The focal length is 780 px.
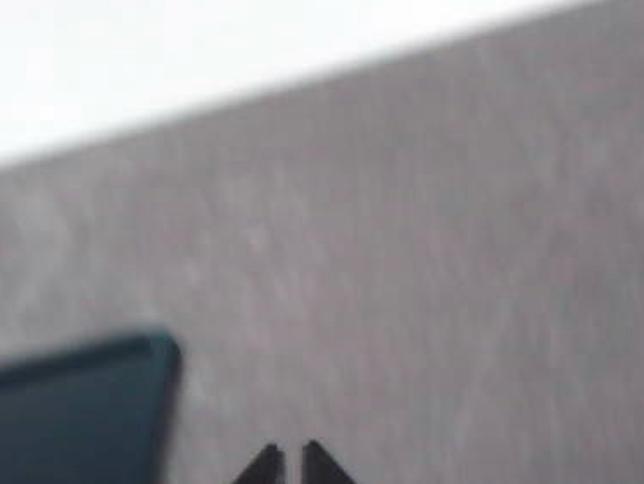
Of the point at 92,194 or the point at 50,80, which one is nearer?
the point at 92,194

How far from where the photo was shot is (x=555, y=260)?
397 millimetres

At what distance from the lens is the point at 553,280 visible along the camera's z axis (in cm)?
38.1

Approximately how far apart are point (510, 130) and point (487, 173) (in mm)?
60

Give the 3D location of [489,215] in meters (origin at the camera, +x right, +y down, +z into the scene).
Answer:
(0.095, -0.015, 0.450)

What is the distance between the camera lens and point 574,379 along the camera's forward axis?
321 mm

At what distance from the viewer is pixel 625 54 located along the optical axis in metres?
0.60

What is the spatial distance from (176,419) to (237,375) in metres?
0.04

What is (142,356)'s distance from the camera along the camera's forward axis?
40.7cm

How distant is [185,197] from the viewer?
582mm

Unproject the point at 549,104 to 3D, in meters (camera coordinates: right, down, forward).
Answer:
(0.159, -0.096, 0.560)

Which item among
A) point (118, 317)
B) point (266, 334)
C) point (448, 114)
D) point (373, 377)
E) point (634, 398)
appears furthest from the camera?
point (448, 114)

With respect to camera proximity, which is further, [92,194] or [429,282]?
[92,194]

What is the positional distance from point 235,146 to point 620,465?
0.44 metres

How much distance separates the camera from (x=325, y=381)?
358mm

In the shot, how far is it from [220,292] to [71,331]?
92 mm

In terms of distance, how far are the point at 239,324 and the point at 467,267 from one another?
0.409 ft

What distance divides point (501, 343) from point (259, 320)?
13.0 centimetres

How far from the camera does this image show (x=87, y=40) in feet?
2.29

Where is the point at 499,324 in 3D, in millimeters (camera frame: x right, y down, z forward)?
(82, 38, 363)

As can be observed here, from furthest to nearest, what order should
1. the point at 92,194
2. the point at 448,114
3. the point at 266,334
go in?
the point at 92,194 > the point at 448,114 > the point at 266,334

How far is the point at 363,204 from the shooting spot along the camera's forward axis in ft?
1.64

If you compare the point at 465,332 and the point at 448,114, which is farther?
the point at 448,114
